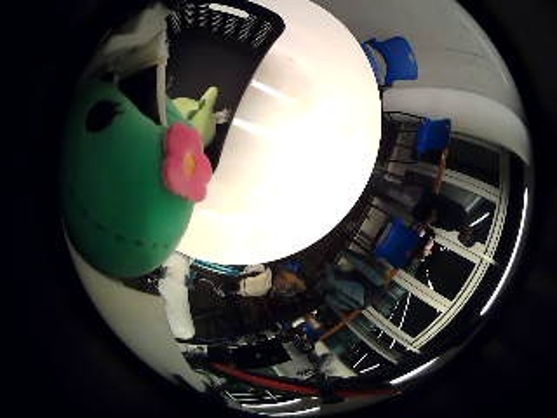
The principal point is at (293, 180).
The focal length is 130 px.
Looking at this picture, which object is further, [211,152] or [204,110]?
[211,152]

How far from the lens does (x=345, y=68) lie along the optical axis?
38.5cm

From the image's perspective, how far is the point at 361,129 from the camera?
510mm

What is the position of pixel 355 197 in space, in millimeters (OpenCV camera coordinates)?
(301, 97, 627)

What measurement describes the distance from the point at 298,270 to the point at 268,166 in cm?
131.0

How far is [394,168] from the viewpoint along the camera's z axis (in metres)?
2.321

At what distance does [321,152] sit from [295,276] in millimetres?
1237

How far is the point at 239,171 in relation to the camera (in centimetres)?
33.2

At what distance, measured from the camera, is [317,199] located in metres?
0.497

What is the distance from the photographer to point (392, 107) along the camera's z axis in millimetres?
1507

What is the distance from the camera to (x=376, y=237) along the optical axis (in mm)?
2124

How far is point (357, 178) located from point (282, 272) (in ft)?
3.685

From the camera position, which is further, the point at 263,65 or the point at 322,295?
the point at 322,295

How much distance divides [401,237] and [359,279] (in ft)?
2.198

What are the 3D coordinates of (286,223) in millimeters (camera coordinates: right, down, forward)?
(-38, 164, 458)

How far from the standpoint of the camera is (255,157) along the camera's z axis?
343 mm

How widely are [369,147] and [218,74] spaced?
64.9 cm

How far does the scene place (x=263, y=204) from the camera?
1.294 feet

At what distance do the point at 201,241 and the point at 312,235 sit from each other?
433 millimetres

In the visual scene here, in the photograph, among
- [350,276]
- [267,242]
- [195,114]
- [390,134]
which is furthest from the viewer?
[390,134]

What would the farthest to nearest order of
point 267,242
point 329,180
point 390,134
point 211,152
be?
point 390,134, point 329,180, point 267,242, point 211,152

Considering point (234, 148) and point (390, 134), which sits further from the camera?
point (390, 134)

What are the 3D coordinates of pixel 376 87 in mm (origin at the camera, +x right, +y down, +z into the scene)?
(395, -448, 496)
